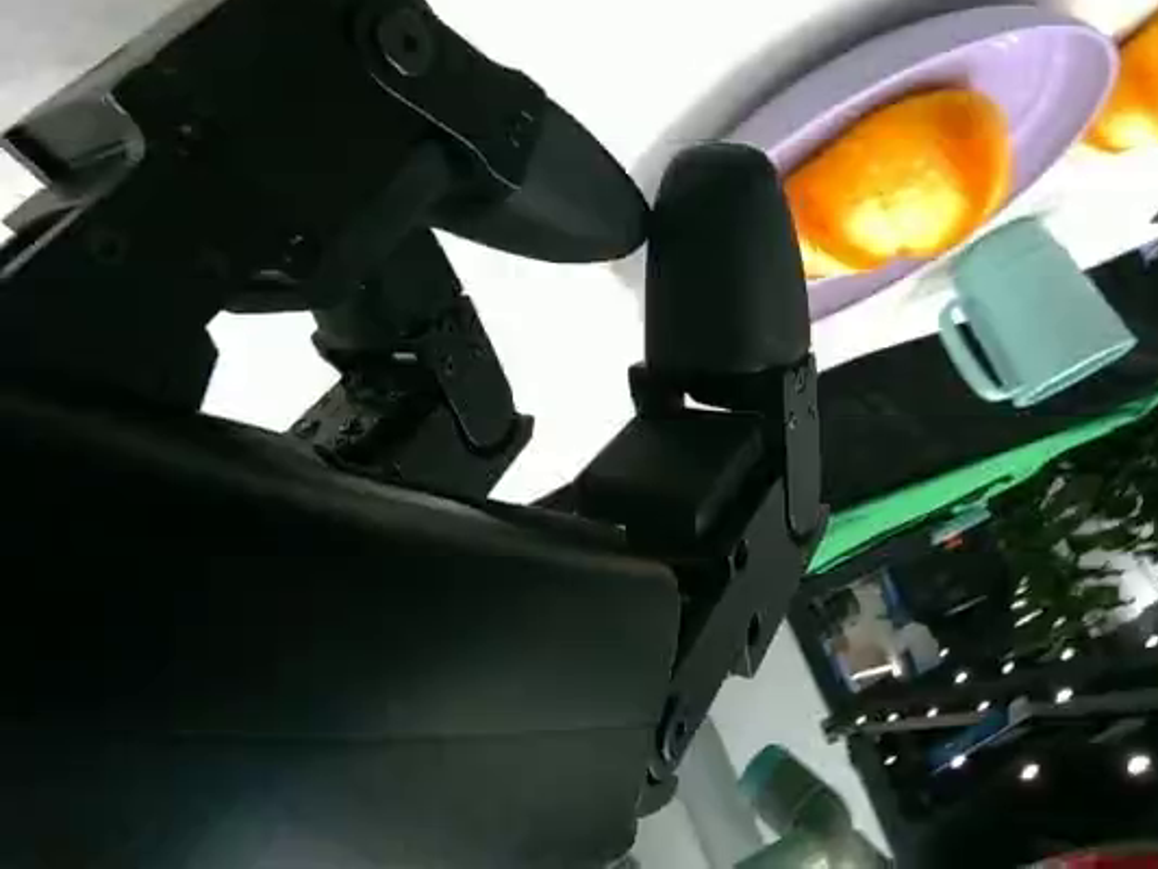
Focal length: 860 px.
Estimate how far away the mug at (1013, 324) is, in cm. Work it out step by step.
Physical span ≈ 9.3 cm
Endpoints: (956, 366), (1085, 274)
Span in pixels = √((1085 - 956)² + (366 - 274)²) = 158 px
Distance = focal length × physical span / span in pixels = 860 × 9.3 / 158 = 50.6 cm
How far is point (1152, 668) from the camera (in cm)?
414.3
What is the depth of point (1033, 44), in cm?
29.5
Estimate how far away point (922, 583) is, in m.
3.71
